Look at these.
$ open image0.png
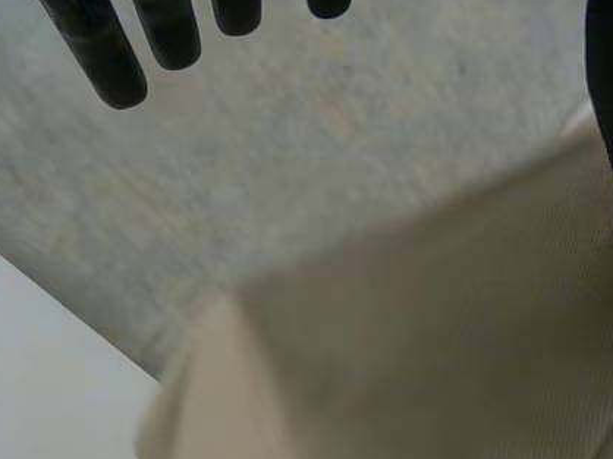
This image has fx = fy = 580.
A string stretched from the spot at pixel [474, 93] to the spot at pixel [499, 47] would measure 4.4 cm.
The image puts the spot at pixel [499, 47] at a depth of 47.7 cm.
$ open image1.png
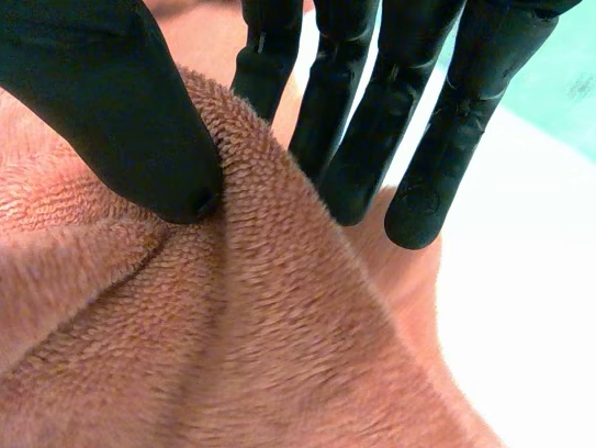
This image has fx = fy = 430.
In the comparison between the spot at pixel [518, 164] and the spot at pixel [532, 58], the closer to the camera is the spot at pixel [518, 164].
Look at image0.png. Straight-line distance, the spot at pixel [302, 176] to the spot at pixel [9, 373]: 24.8 cm.
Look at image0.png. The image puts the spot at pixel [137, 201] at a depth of 46.4 cm.
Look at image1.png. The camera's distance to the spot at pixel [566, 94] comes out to 56.5 cm.
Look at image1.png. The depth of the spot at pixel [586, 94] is 55.4 cm.
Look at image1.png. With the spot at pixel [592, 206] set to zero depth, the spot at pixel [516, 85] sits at 16.8 cm.
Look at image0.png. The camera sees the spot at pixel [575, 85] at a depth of 48.7 cm.
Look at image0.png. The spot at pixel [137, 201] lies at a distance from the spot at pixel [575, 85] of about 38.3 cm.
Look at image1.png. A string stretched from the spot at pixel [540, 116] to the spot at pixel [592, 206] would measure 21.1 cm.
